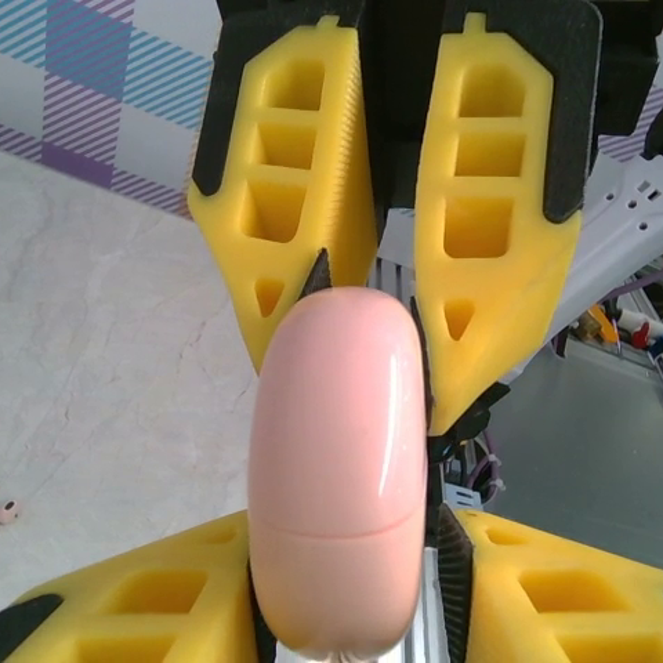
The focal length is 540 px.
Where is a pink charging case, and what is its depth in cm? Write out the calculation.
Pixel: (336, 445)
Endpoints: (249, 473), (426, 473)
Apparent size = 426 − 249 = 177 px
Actual size ≈ 2.1 cm
Distance from the camera = focal length × actual size ÷ apparent size = 540 × 2.1 ÷ 177 = 6.4 cm
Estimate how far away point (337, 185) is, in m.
0.090
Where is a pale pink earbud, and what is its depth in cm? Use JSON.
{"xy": [4, 511], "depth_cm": 34.5}
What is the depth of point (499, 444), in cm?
59.9
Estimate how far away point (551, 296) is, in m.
0.088
